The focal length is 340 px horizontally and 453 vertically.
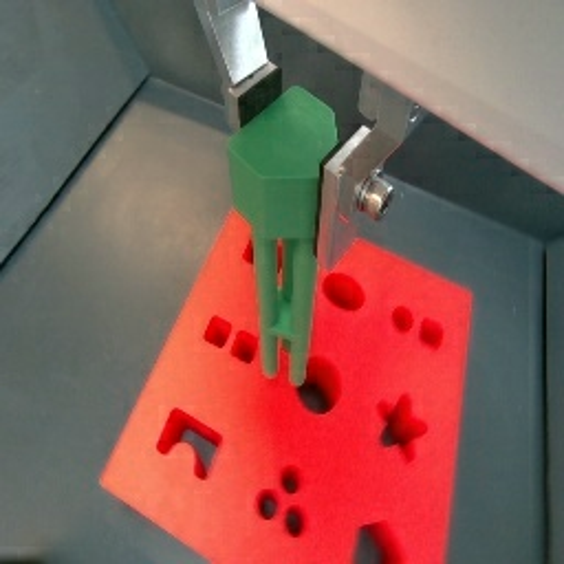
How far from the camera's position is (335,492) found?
0.237 meters

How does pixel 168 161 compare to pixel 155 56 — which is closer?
pixel 168 161

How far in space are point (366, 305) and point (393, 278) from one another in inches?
1.34

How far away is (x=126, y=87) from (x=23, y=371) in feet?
0.968

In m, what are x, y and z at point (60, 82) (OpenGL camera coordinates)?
(-0.251, 0.175, -0.398)

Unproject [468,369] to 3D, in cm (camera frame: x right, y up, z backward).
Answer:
(18.6, -6.3, -33.0)

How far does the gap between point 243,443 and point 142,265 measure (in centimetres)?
19.0

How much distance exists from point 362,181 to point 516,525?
0.295 m

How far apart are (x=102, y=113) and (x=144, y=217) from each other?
0.134 m

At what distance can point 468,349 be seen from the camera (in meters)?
0.338

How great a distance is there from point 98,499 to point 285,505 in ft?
0.509

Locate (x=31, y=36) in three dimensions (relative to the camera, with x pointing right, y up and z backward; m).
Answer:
(-0.271, 0.205, -0.379)

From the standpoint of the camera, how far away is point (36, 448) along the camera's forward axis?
0.938ft

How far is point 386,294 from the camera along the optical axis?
30.1cm

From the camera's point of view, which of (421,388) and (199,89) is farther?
(199,89)

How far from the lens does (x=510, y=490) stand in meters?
0.289

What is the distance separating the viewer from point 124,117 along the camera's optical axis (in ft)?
1.462

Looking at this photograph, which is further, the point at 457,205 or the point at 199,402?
the point at 457,205

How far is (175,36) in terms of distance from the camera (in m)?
0.427

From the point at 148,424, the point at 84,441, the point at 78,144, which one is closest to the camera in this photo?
the point at 148,424

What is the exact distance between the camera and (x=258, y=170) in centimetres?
11.9

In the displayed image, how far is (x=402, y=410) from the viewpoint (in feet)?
0.900

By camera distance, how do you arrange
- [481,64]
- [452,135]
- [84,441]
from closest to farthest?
[481,64] → [84,441] → [452,135]
